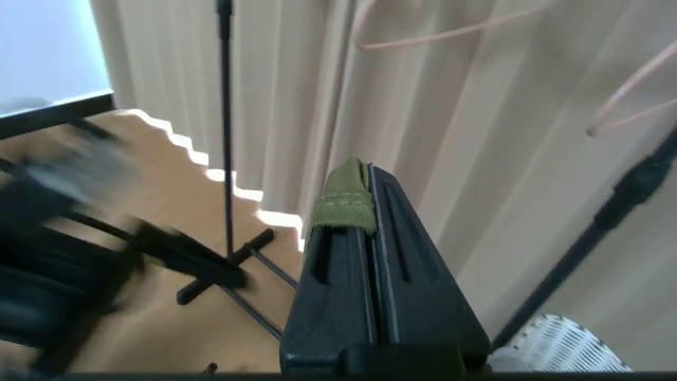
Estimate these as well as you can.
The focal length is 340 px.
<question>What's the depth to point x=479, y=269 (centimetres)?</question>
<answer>92cm</answer>
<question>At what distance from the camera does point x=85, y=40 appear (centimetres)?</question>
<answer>152cm</answer>
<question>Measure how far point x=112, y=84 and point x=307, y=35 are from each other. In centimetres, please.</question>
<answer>105cm</answer>
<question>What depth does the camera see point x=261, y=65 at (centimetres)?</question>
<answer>98cm</answer>
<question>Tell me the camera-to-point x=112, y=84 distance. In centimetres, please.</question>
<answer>141cm</answer>
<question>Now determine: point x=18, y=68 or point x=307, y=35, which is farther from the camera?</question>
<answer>Point x=18, y=68</answer>
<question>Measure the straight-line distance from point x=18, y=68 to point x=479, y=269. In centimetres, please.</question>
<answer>200cm</answer>
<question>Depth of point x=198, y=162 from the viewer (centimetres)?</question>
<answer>138cm</answer>
